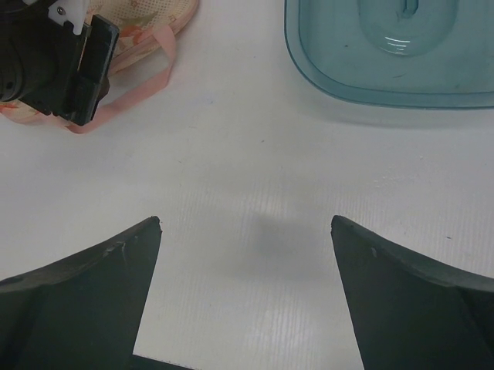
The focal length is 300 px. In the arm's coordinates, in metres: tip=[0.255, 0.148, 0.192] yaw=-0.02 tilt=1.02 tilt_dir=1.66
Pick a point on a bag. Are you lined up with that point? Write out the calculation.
Bag: at (150, 23)
Where the gripper would land if it went straight down: (276, 226)
Offset right in the image ≈ -0.136 m
Offset up in the image ≈ 0.226 m
Image right, in the arm's axes = (cos(yaw), sin(yaw)) = (cos(-0.02), sin(-0.02)) = (1.000, -0.020)
Image up, in the arm's axes = (-sin(yaw), cos(yaw)) = (0.020, 1.000)
Move = offset right × image right + offset up × image up = -0.136 × (1.000, -0.020) + 0.226 × (0.020, 1.000) = (-0.131, 0.229) m
Goal = tip + move = (0.255, 0.148) + (-0.131, 0.229) = (0.124, 0.377) m
Distance to move = √((-0.131)² + 0.229²) = 0.264 m
Lined up (within 0.02 m)? 0.264 ≥ 0.02, so no
